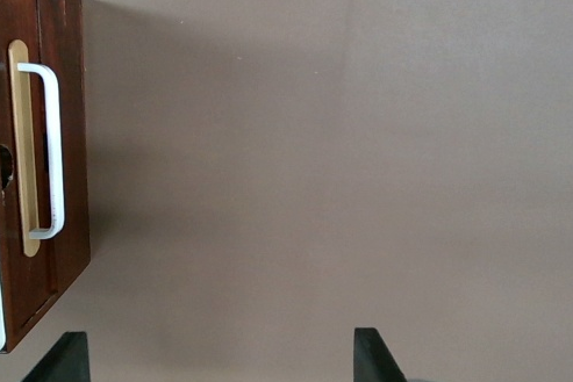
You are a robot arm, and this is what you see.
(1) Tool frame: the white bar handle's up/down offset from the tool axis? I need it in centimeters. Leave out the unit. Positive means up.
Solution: +10.0
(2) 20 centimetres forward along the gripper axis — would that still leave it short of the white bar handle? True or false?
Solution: true
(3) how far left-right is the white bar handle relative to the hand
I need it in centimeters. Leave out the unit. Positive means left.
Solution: +17.4
